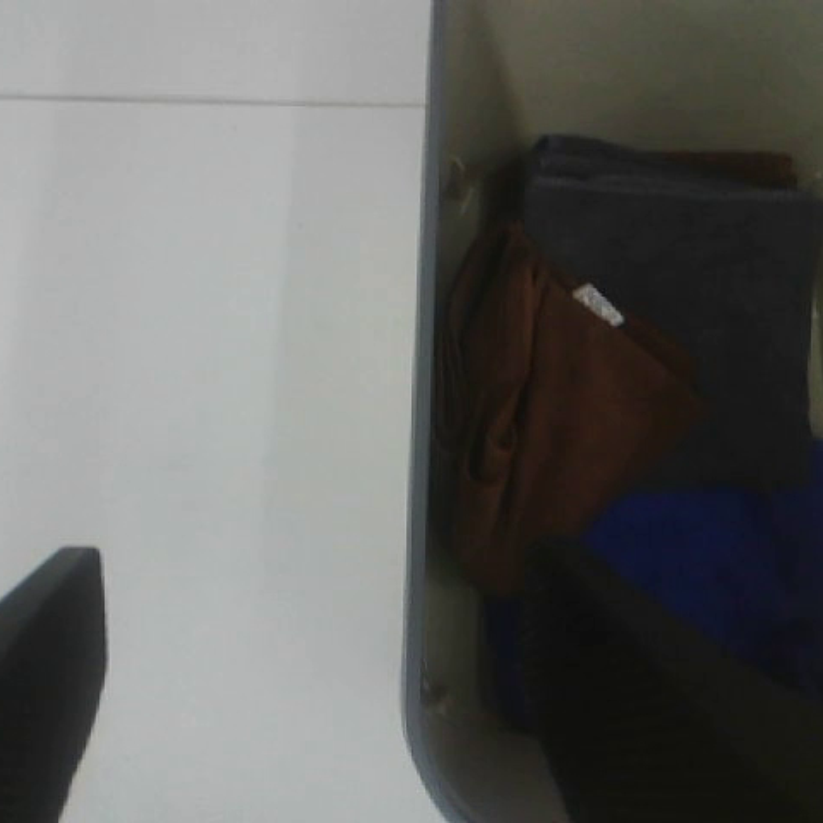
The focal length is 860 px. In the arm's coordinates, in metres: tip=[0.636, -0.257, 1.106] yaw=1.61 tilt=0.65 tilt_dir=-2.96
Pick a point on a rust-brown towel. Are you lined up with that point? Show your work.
Rust-brown towel: pixel (563, 402)
Spot straight below the gripper: (360, 621)
Gap right in the image ≈ 0.101 m
Gap up in the image ≈ 0.101 m
Image right, in the arm's axes = (cos(yaw), sin(yaw)) = (cos(1.61), sin(1.61)) = (-0.039, 0.999)
Image up, in the arm's axes = (-sin(yaw), cos(yaw)) = (-0.999, -0.039)
Move = gap right · image right + gap up · image up = 0.101 · (-0.039, 0.999) + 0.101 · (-0.999, -0.039) = (-0.105, 0.097) m
Target = tip + move = (0.636, -0.257) + (-0.105, 0.097) = (0.531, -0.160) m
Distance to move = √((-0.105)² + 0.097²) = 0.143 m
Lined up (within 0.02 m)? 0.143 ≥ 0.02, so no
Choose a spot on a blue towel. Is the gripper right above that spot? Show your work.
Blue towel: pixel (738, 561)
Spot straight below the gripper: (360, 621)
Gap right in the image ≈ 0.189 m
Gap up in the image ≈ 0.029 m
Image right, in the arm's axes = (cos(yaw), sin(yaw)) = (cos(1.61), sin(1.61)) = (-0.039, 0.999)
Image up, in the arm's axes = (-sin(yaw), cos(yaw)) = (-0.999, -0.039)
Move = gap right · image right + gap up · image up = 0.189 · (-0.039, 0.999) + 0.029 · (-0.999, -0.039) = (-0.036, 0.188) m
Target = tip + move = (0.636, -0.257) + (-0.036, 0.188) = (0.600, -0.069) m
Distance to move = √((-0.036)² + 0.188²) = 0.191 m
Lined up (within 0.02 m)? 0.191 ≥ 0.02, so no
